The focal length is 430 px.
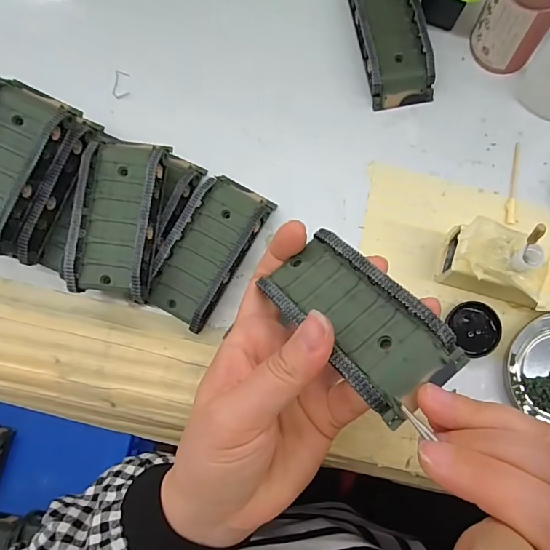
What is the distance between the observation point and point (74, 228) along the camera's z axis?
270 millimetres

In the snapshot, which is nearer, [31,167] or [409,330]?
[409,330]

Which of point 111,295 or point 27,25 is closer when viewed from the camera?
point 111,295

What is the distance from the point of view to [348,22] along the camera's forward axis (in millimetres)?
325

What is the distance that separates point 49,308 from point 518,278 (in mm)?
292

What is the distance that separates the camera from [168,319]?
0.28 m

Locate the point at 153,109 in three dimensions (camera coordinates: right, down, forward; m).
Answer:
(-0.079, -0.110, 0.325)

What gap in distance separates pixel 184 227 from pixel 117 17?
18.2 centimetres

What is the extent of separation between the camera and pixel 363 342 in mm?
172

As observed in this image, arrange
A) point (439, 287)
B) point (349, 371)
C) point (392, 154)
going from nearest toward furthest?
point (349, 371)
point (439, 287)
point (392, 154)

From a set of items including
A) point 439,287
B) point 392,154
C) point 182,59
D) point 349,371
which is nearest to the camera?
point 349,371

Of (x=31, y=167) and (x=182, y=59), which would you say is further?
(x=182, y=59)

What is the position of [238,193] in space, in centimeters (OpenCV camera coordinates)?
(-2.1, -5.1, 29.2)

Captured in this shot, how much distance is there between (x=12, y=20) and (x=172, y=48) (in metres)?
0.12

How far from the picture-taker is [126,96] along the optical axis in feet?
1.07

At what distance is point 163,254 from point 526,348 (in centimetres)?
23.9

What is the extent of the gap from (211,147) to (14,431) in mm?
428

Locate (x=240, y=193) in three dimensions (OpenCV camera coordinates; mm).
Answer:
(-20, -51, 292)

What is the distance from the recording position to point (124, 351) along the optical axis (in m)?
0.28

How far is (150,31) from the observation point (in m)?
0.35

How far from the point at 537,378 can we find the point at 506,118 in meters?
0.18

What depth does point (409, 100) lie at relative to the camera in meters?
0.31

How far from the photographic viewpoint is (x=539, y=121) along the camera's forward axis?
0.29 meters
